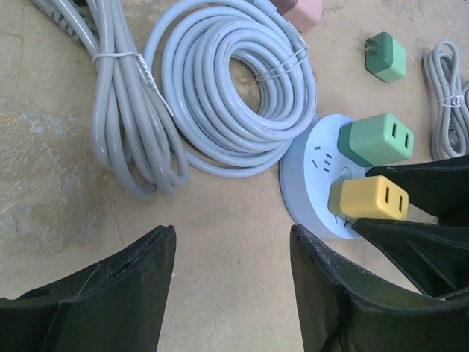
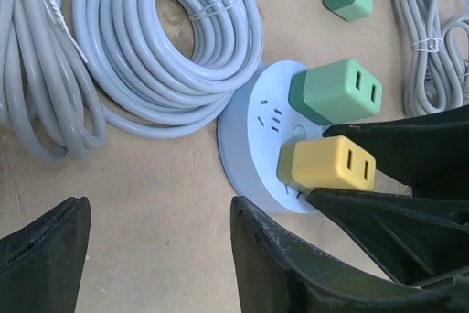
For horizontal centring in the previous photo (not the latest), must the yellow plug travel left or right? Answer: left
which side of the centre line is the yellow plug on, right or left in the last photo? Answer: right
